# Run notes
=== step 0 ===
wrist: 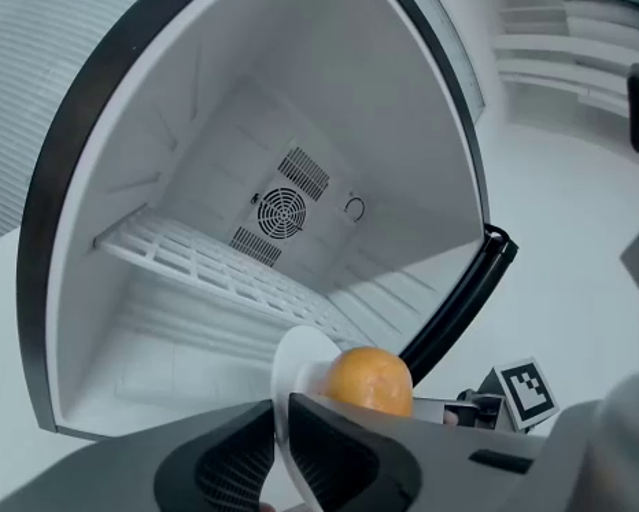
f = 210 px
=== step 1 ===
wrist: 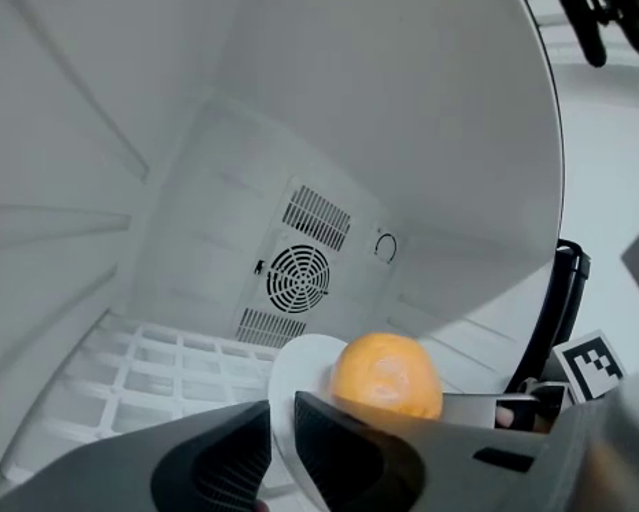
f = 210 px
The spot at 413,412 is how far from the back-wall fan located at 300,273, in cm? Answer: 16.6 centimeters
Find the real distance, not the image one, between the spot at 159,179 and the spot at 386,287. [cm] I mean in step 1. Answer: 32.3 centimeters
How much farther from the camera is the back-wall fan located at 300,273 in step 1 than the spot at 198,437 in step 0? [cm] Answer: 17.9 centimeters
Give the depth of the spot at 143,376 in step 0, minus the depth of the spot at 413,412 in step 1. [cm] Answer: 6.7 centimeters
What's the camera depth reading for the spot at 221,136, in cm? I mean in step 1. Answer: 17.1 centimeters
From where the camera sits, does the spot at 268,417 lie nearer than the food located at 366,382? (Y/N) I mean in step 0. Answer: Y
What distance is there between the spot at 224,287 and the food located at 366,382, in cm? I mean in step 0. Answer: 12.5 centimeters
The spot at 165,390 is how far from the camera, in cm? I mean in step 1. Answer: 8.5 centimeters
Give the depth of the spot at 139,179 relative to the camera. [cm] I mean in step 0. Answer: 12.3 centimeters
